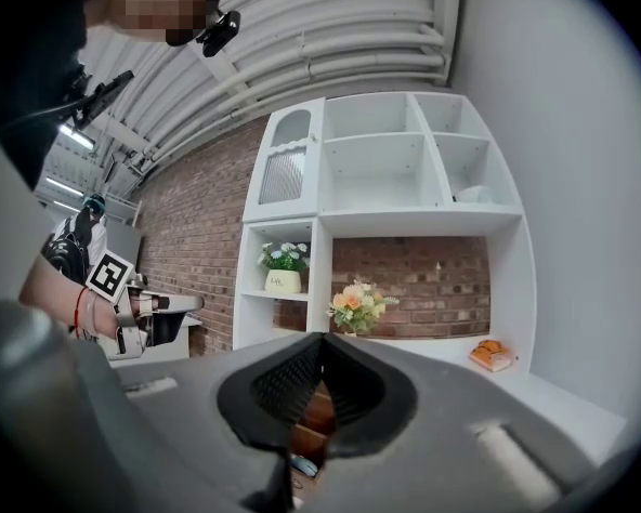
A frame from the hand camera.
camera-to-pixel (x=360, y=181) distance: 73cm.
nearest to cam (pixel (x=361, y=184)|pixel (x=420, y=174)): Pixel (x=420, y=174).
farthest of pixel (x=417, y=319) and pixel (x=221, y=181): Pixel (x=221, y=181).
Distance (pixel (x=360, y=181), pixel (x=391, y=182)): 15cm.
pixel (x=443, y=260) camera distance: 64cm.
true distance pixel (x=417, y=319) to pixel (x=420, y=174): 62cm.
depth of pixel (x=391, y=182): 69cm.
